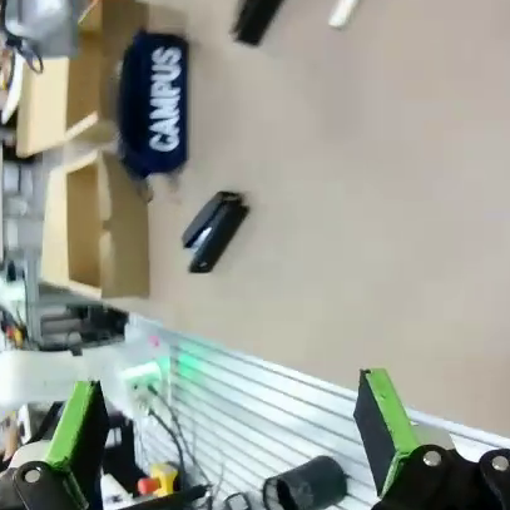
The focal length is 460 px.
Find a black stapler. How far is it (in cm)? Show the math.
Position in the image: (212, 229)
Endpoints: (195, 219), (228, 241)
Size in the image = sqrt((228 - 195)**2 + (241 - 219)**2) = 40 px
Actual size ~ 5.1 cm
Depth = focal length * actual size / size in the image = 460 * 5.1 / 40 = 58.6 cm
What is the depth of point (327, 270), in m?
0.427
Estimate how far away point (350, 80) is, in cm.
38.5
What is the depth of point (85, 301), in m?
2.659
